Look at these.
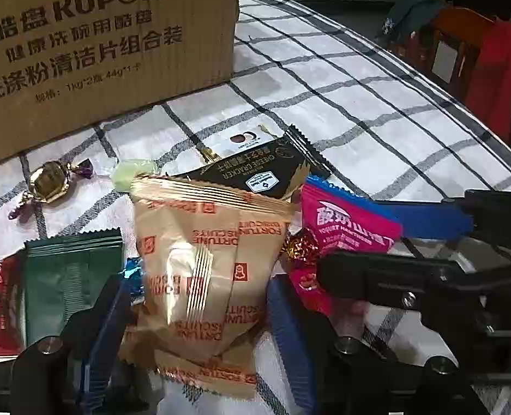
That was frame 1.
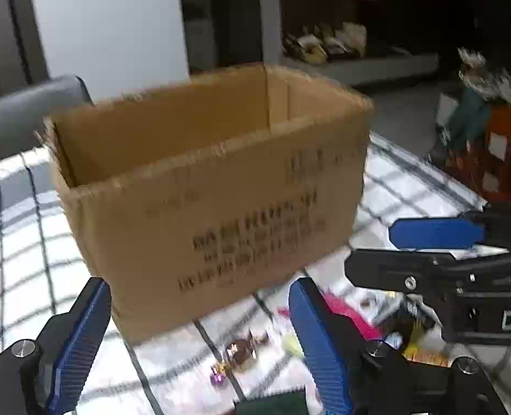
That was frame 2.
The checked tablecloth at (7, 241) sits 0.331 meters from the camera.
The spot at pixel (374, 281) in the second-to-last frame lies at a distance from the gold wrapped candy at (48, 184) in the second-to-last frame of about 0.162 meters.
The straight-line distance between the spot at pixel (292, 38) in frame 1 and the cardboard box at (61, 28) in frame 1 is 0.260 meters.
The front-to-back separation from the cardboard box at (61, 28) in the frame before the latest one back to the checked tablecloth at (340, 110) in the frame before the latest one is 0.115 meters.
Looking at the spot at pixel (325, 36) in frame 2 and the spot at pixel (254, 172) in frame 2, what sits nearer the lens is the spot at pixel (254, 172) in frame 2.
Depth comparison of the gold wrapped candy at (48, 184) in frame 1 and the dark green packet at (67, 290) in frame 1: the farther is the gold wrapped candy.
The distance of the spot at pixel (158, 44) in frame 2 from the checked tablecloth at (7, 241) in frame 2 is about 1.164 meters.
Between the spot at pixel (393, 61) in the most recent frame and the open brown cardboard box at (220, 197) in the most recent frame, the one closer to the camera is the open brown cardboard box at (220, 197) in the most recent frame.
